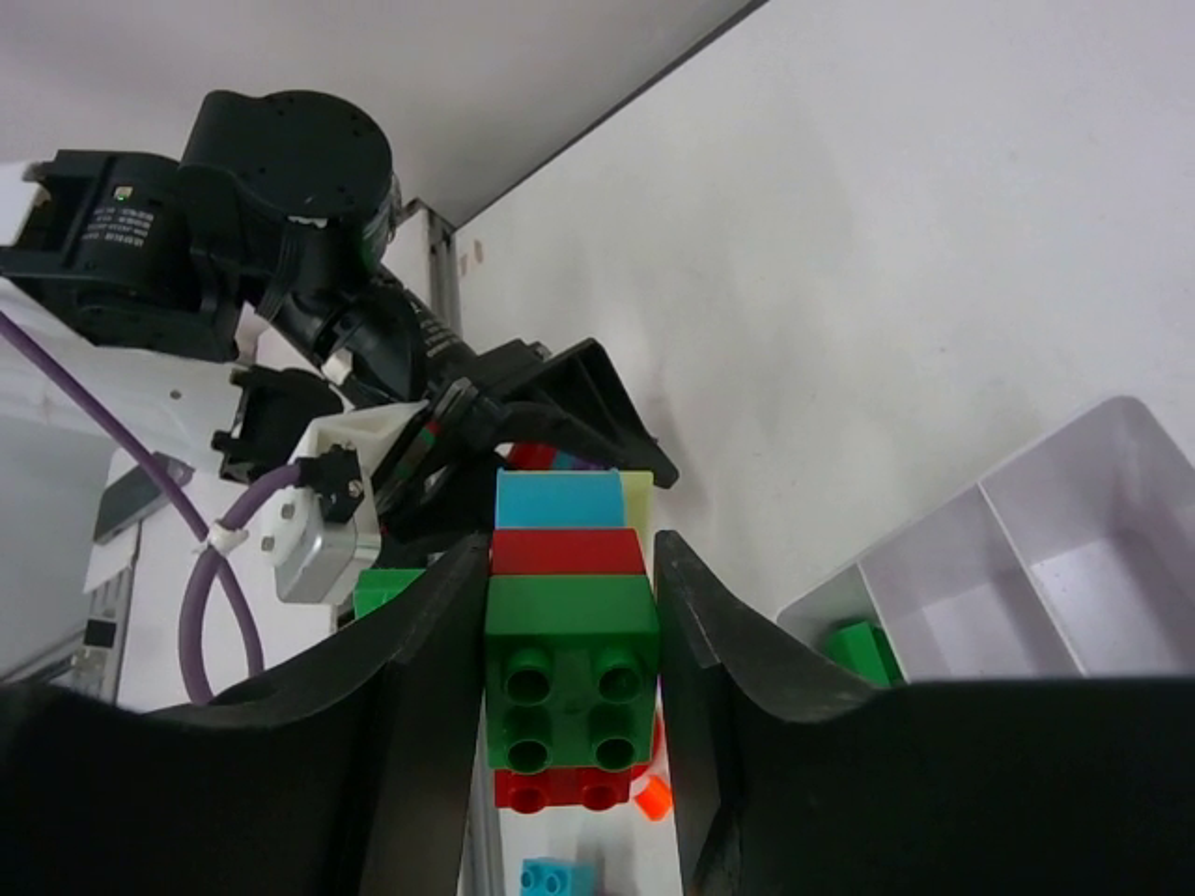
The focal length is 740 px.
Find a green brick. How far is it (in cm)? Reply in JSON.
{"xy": [570, 639], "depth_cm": 12.5}
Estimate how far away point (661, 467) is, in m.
0.352
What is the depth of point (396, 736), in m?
0.076
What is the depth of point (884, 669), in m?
0.307
